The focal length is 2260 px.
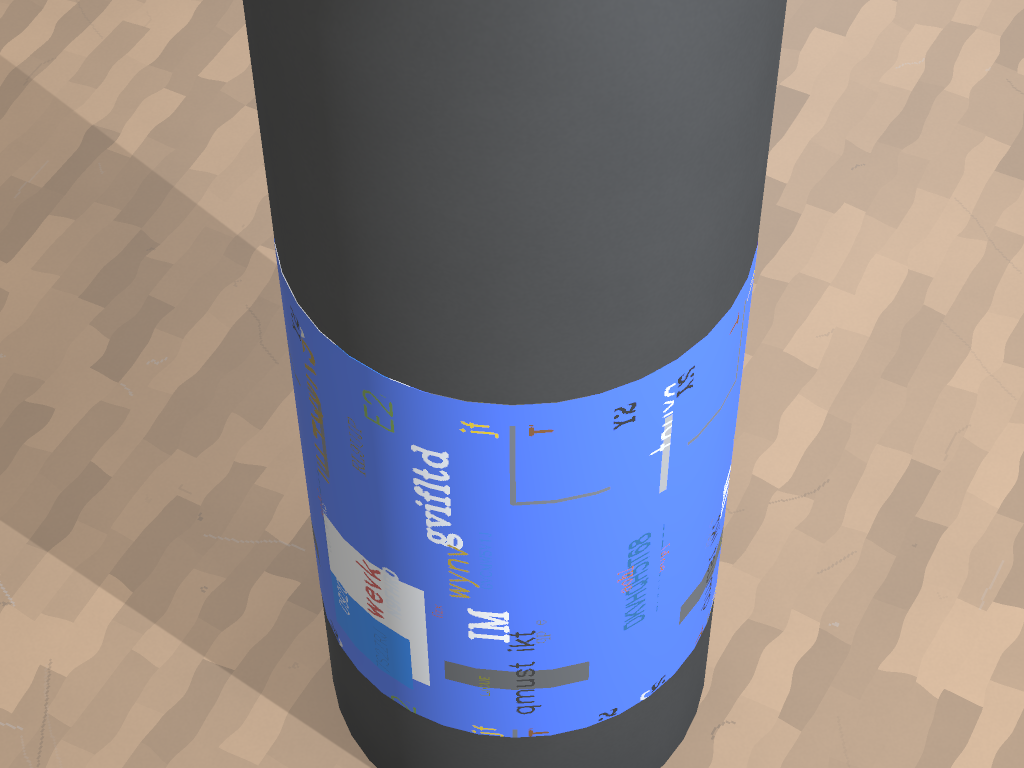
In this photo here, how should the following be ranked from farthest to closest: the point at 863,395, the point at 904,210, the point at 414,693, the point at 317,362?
1. the point at 904,210
2. the point at 863,395
3. the point at 414,693
4. the point at 317,362

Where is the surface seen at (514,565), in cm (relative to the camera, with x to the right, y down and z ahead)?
(0.0, 3.4, 42.3)

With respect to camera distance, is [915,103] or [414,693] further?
[915,103]

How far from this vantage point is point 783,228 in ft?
2.019

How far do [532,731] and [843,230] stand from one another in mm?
201

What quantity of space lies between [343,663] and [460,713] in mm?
36

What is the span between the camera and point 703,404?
0.410m

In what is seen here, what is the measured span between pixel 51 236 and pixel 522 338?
278 millimetres

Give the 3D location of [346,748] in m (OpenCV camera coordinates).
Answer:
(-0.038, 0.084, 0.518)

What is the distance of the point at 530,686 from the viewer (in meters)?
0.458

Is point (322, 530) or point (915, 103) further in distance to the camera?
point (915, 103)

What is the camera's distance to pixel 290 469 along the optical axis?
1.860 feet

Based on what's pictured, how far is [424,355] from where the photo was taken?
0.378 metres

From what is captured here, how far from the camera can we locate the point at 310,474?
44.8cm

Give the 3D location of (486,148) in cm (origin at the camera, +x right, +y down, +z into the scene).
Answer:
(-0.4, -3.5, 33.5)

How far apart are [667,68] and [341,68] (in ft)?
0.157

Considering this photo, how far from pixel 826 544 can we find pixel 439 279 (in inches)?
8.58

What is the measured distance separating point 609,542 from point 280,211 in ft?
0.300

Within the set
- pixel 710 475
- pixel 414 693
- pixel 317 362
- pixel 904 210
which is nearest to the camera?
pixel 317 362

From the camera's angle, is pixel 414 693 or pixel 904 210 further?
pixel 904 210

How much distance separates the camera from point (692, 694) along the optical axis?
50.9 cm

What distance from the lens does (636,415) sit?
0.395m

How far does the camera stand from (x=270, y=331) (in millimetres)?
594
